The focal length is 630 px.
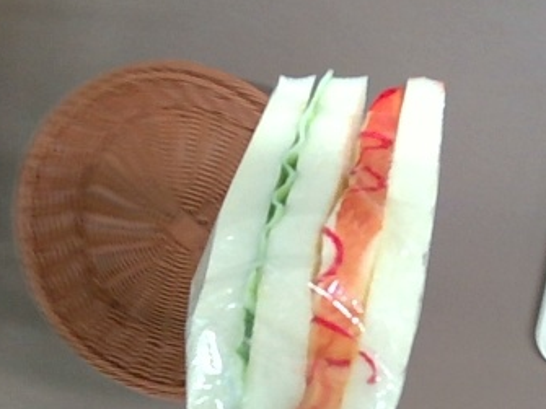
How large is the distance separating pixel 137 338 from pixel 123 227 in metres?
0.105

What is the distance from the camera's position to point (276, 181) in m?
0.164

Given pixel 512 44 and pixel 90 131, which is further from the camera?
pixel 90 131

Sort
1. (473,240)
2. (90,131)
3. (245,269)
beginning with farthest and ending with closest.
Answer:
(90,131) → (473,240) → (245,269)

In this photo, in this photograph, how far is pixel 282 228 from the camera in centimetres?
15.0

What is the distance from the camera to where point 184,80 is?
20.46 inches

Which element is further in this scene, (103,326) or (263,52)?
(103,326)

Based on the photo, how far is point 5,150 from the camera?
637mm

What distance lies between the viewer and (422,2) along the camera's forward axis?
20.10 inches

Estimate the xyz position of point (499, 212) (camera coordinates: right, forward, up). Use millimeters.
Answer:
(193, 519, -7)

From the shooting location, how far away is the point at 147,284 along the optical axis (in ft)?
1.987

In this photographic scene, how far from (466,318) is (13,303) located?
448 mm

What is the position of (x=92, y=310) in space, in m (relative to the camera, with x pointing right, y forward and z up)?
(-0.166, 0.605, -0.099)

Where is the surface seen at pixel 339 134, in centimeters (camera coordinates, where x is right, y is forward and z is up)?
(1.8, 17.0, 1.9)

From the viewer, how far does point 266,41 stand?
55.1cm

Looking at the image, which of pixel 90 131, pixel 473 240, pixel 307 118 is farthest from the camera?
pixel 90 131

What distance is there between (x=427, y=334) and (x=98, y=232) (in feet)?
1.044

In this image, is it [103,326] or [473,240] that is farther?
[103,326]

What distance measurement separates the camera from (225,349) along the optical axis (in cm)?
13.6

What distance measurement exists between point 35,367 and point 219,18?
1.304 ft

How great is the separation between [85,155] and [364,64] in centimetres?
26.0

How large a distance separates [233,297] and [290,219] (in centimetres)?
2.4

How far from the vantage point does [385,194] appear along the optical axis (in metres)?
0.153
